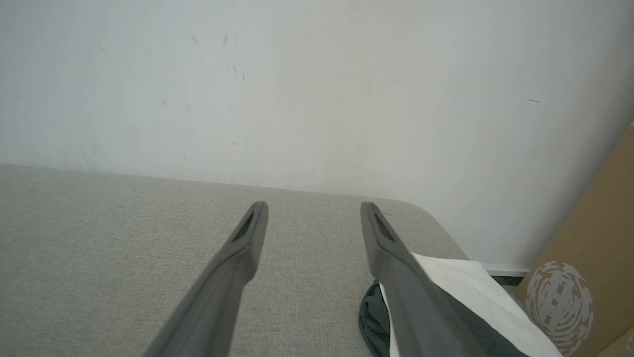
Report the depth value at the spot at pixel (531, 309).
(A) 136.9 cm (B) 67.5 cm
(B) 67.5 cm
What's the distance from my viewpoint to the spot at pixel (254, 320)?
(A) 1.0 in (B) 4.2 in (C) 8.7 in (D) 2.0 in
(C) 8.7 in
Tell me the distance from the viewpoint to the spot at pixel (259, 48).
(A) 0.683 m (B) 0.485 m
(B) 0.485 m
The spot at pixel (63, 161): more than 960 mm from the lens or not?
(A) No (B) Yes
(A) No
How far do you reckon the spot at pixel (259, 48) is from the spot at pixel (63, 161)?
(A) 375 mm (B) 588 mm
(B) 588 mm
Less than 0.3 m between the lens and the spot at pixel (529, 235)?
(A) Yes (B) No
(B) No
